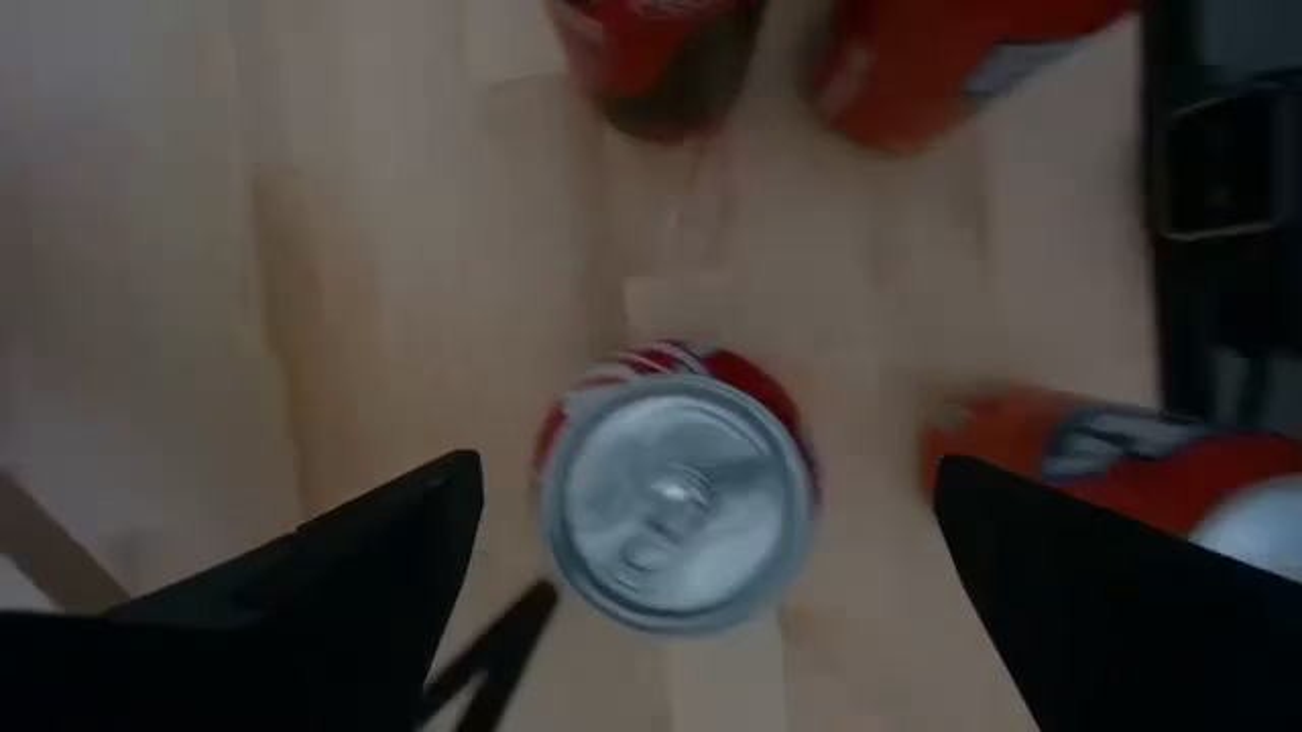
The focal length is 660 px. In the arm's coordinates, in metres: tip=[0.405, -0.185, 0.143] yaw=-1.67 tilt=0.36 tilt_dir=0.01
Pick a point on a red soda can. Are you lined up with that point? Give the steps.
Red soda can: pixel (1201, 478)
Spot straight below the gripper: (711, 470)
Gap right in the picture: about 0.101 m
Gap up in the picture: about -0.003 m
Picture right, in the arm's axes = (cos(yaw), sin(yaw)) = (cos(-1.67), sin(-1.67)) = (-0.099, -0.995)
Picture up, in the arm's axes = (-sin(yaw), cos(yaw)) = (0.995, -0.099)
Move = gap right * picture right + gap up * picture up = 0.101 * (-0.099, -0.995) + (-0.003) * (0.995, -0.099) = (-0.013, -0.100) m
Target = tip + move = (0.405, -0.185) + (-0.013, -0.100) = (0.392, -0.285) m
Distance to move = sqrt((-0.013)^2 + (-0.100)^2) = 0.101 m
Lined up (within 0.02 m)? 0.101 >= 0.02, so no
